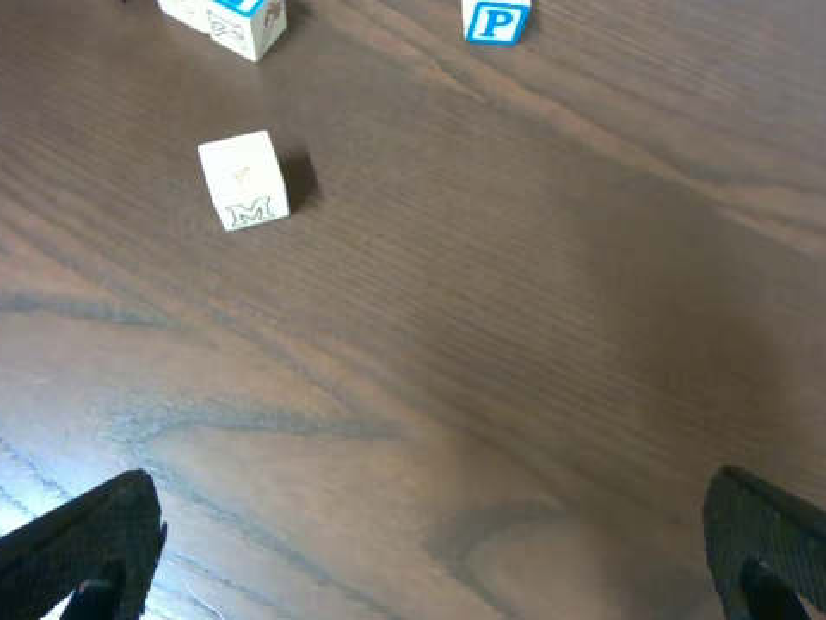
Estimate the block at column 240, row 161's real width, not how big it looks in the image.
about 29 millimetres
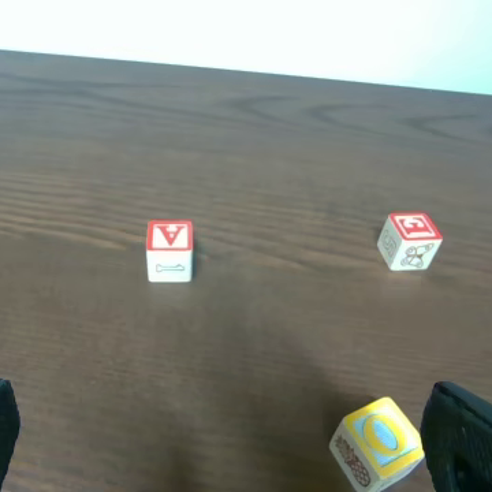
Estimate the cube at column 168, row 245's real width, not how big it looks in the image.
about 29 millimetres
